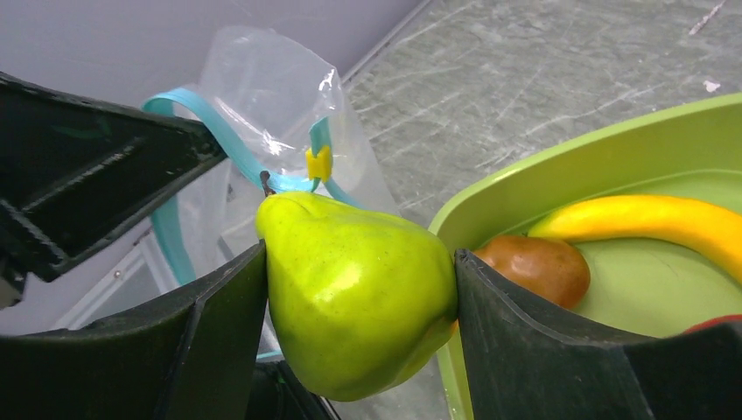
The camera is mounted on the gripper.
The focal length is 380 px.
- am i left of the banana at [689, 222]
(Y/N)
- Y.
